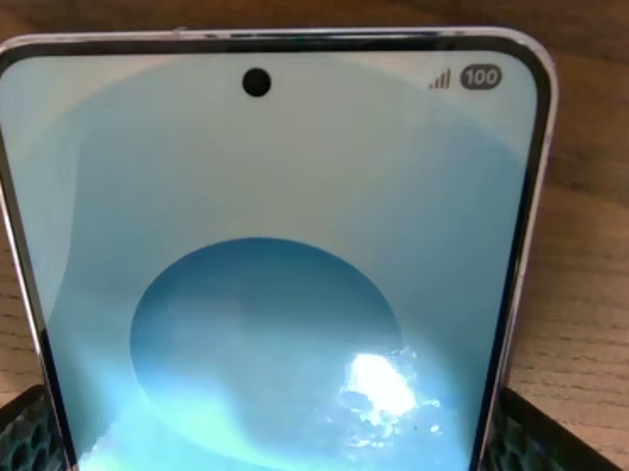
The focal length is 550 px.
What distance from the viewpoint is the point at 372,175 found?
6.8cm

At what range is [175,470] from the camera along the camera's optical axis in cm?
8.9

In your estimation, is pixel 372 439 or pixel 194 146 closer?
pixel 194 146

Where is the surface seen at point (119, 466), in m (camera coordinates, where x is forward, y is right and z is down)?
(0.089, -0.033, 0.039)

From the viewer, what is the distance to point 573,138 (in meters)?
0.078

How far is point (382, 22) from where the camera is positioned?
0.230 ft

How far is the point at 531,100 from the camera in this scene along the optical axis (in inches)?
2.58

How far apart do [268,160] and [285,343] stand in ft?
0.089

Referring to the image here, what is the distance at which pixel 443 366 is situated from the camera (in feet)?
0.266

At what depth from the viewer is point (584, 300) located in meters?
0.090

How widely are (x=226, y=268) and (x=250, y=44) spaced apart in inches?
1.13

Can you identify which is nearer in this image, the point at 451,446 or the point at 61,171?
the point at 61,171

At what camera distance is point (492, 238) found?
7.3 cm

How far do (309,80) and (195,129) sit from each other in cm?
1.5

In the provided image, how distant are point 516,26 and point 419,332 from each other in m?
0.042

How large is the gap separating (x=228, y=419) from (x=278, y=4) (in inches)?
2.38

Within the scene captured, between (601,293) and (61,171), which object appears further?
(601,293)

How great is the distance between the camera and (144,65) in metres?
0.062

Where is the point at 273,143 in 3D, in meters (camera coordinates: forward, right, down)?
(0.066, -0.005, -0.011)

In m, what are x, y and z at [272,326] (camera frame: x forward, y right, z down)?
(0.077, -0.006, 0.013)

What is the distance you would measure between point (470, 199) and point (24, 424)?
0.238 feet
